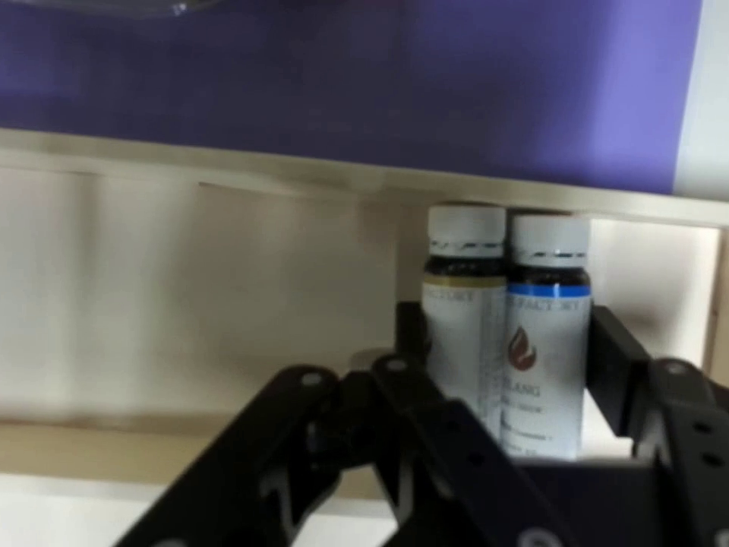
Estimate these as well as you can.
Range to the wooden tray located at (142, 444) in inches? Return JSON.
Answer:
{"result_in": 6.8}
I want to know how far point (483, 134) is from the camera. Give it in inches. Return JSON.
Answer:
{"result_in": 6.5}
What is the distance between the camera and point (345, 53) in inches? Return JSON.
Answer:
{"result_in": 6.5}
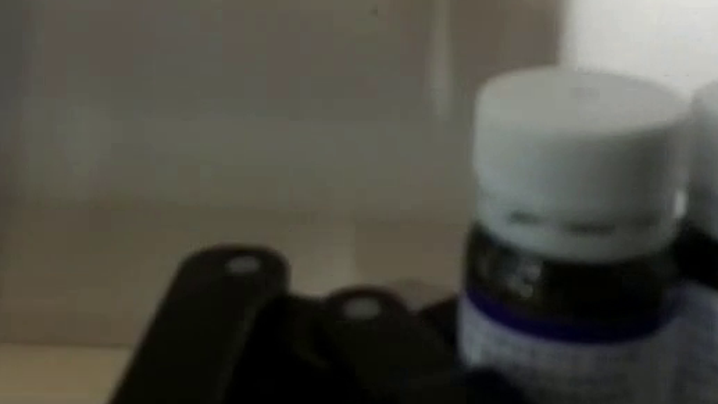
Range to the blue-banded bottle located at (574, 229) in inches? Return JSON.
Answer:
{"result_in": 4.2}
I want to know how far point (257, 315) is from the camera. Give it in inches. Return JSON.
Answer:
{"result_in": 4.7}
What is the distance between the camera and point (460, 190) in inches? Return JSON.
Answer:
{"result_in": 7.5}
